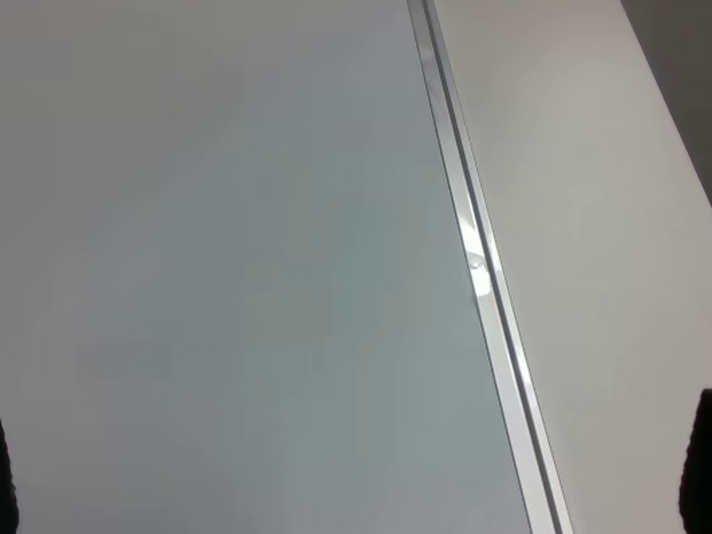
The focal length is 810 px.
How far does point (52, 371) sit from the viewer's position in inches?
16.19

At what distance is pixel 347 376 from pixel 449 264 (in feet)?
0.298

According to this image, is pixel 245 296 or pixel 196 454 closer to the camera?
pixel 196 454

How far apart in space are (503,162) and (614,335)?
12.8cm

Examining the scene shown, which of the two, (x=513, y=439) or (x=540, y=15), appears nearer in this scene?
(x=513, y=439)

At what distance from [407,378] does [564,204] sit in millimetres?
148

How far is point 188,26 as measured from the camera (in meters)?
0.567

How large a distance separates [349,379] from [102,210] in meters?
0.179

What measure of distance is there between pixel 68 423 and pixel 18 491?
0.124ft

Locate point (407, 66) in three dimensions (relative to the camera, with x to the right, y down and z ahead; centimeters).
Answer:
(3.4, -13.4, 54.8)

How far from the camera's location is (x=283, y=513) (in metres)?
0.373

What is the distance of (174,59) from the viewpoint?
547 millimetres

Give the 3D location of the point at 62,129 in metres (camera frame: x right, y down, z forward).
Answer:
(-0.183, -0.086, 0.506)

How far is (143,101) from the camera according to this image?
1.716 ft

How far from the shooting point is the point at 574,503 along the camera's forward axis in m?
0.380

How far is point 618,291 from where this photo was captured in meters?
0.446

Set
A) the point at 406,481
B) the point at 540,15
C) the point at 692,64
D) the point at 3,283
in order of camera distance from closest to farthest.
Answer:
1. the point at 406,481
2. the point at 3,283
3. the point at 540,15
4. the point at 692,64

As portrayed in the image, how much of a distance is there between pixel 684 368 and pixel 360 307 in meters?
0.167

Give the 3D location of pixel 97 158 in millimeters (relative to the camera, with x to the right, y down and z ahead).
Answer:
(-157, -66, 493)

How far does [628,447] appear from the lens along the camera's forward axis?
1.296ft

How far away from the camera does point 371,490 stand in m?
0.381

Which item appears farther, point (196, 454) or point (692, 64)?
point (692, 64)

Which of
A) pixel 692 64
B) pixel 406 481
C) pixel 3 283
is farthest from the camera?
pixel 692 64
